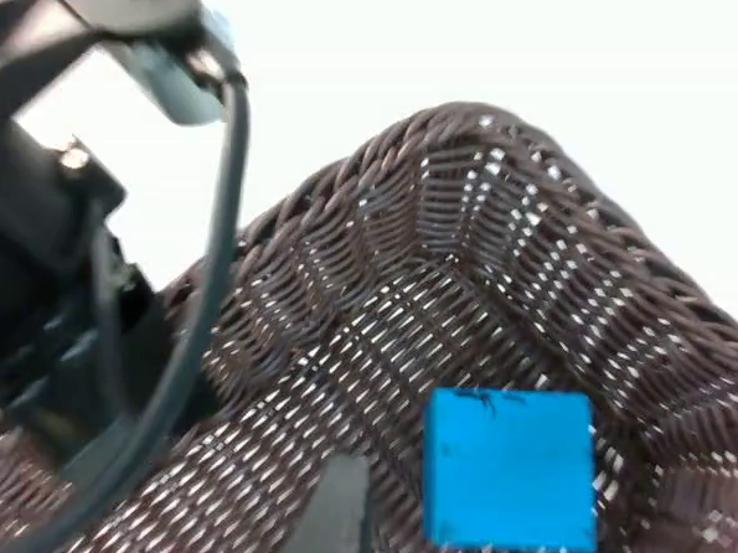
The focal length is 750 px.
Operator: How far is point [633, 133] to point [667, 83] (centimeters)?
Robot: Around 4.2 centimeters.
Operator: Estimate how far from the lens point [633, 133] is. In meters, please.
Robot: Around 0.454 meters.
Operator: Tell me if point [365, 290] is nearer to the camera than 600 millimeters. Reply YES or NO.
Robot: YES.
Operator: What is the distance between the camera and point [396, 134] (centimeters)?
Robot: Around 29.4 centimeters.
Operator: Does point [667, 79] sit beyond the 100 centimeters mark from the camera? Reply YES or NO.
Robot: NO.
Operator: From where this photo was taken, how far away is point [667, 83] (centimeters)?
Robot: Around 46.6 centimeters.
